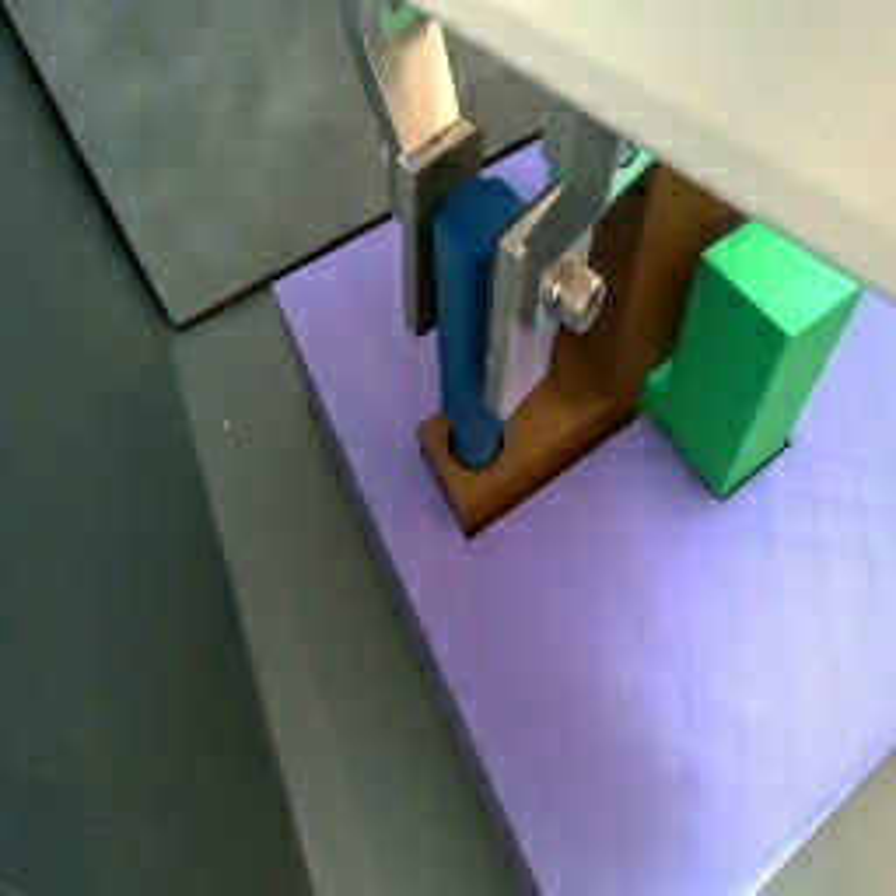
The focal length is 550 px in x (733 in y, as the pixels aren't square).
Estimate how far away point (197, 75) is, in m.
0.304
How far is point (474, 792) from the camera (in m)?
0.192
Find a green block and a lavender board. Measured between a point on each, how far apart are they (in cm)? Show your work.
Green block: at (764, 320), depth ≈ 14.0 cm
Lavender board: at (649, 684), depth ≈ 15.2 cm
Difference in the image plane ≈ 7.8 cm
Depth difference = 15.2 - 14.0 = 1.2 cm
Total distance = √(difference in the image plane² + depth difference²) = √(7.8² + 1.2²) = 7.9 cm
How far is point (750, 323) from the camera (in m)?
0.144
